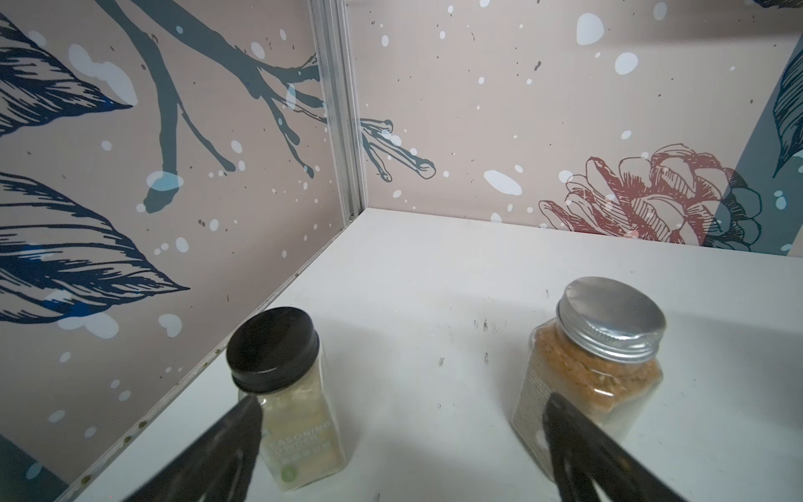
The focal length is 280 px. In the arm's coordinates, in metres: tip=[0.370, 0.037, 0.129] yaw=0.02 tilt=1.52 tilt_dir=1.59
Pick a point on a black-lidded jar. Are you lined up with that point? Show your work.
Black-lidded jar: pixel (287, 390)
Going straight down, the gripper lands: below the image
Error right in the image ≈ -0.055 m
Error up in the image ≈ 0.031 m
Image right, in the arm's axes = (cos(yaw), sin(yaw)) = (cos(0.02), sin(0.02)) = (1.000, 0.020)
Image up, in the arm's axes = (-sin(yaw), cos(yaw)) = (-0.020, 1.000)
Move = error right × image right + error up × image up = -0.055 × (1.000, 0.020) + 0.031 × (-0.020, 1.000) = (-0.056, 0.030) m
Goal = tip + move = (0.370, 0.037) + (-0.056, 0.030) = (0.314, 0.067) m
Length of the move = √((-0.056)² + 0.030²) = 0.064 m
Lined up (within 0.02 m)? 0.064 ≥ 0.02, so no
